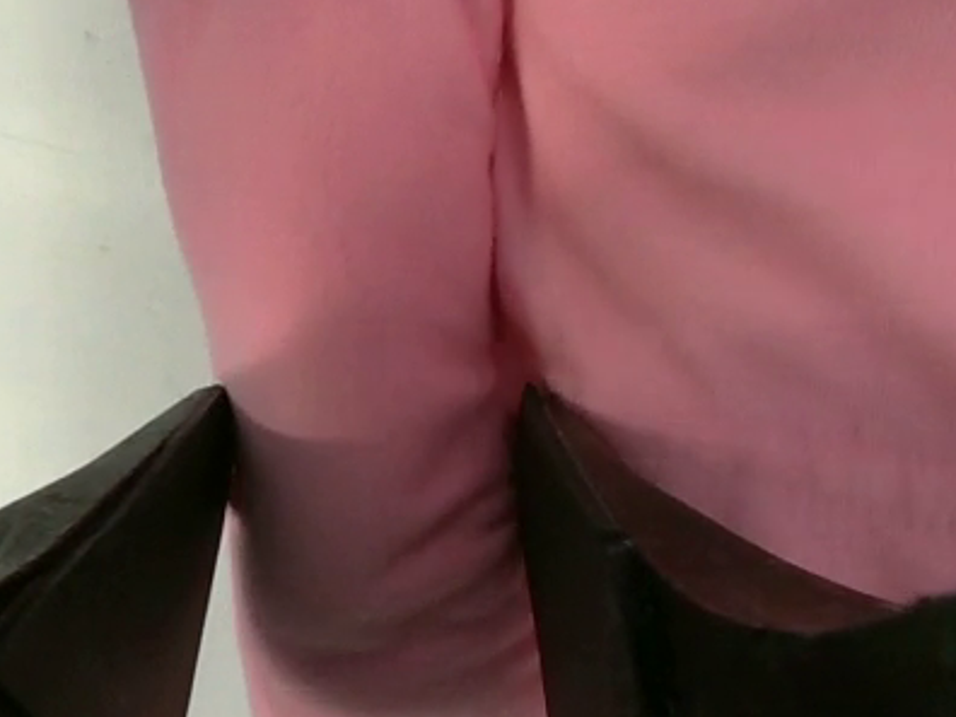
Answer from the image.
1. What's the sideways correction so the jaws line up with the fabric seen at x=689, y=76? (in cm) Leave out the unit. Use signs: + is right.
4
